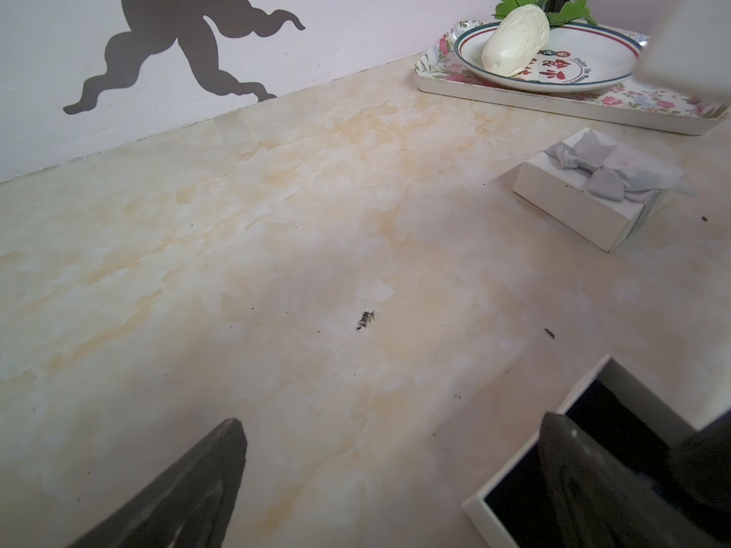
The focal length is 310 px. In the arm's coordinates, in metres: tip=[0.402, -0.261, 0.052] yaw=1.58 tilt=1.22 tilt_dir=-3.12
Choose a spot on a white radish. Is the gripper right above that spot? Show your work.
White radish: at (521, 35)
Going straight down, the gripper lands at: (392, 466)
Offset right in the picture ≈ 0.134 m
Offset up in the picture ≈ 0.342 m
Picture right, in the arm's axes = (cos(yaw), sin(yaw)) = (cos(1.58), sin(1.58)) = (-0.009, 1.000)
Picture up, in the arm's axes = (-sin(yaw), cos(yaw)) = (-1.000, -0.009)
Move = offset right · picture right + offset up · picture up = 0.134 · (-0.009, 1.000) + 0.342 · (-1.000, -0.009) = (-0.343, 0.131) m
Target = tip + move = (0.402, -0.261) + (-0.343, 0.131) = (0.059, -0.130) m
Distance to move = √((-0.343)² + 0.131²) = 0.367 m
Lined up (within 0.02 m)? 0.367 ≥ 0.02, so no
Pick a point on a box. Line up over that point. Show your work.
Box: at (603, 219)
Going straight down, the gripper lands at: (392, 466)
Offset right in the picture ≈ 0.132 m
Offset up in the picture ≈ 0.120 m
Picture right, in the arm's axes = (cos(yaw), sin(yaw)) = (cos(1.58), sin(1.58)) = (-0.009, 1.000)
Picture up, in the arm's axes = (-sin(yaw), cos(yaw)) = (-1.000, -0.009)
Move = offset right · picture right + offset up · picture up = 0.132 · (-0.009, 1.000) + 0.120 · (-1.000, -0.009) = (-0.121, 0.131) m
Target = tip + move = (0.402, -0.261) + (-0.121, 0.131) = (0.281, -0.130) m
Distance to move = √((-0.121)² + 0.131²) = 0.178 m
Lined up before moving (within 0.02 m)? 0.178 ≥ 0.02, so no
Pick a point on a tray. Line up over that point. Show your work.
Tray: at (652, 115)
Going straight down, the gripper lands at: (392, 466)
Offset right in the picture ≈ 0.237 m
Offset up in the picture ≈ 0.252 m
Picture right, in the arm's axes = (cos(yaw), sin(yaw)) = (cos(1.58), sin(1.58)) = (-0.009, 1.000)
Picture up, in the arm's axes = (-sin(yaw), cos(yaw)) = (-1.000, -0.009)
Move = offset right · picture right + offset up · picture up = 0.237 · (-0.009, 1.000) + 0.252 · (-1.000, -0.009) = (-0.254, 0.235) m
Target = tip + move = (0.402, -0.261) + (-0.254, 0.235) = (0.148, -0.026) m
Distance to move = √((-0.254)² + 0.235²) = 0.346 m
Lined up before moving (within 0.02 m)? 0.346 ≥ 0.02, so no
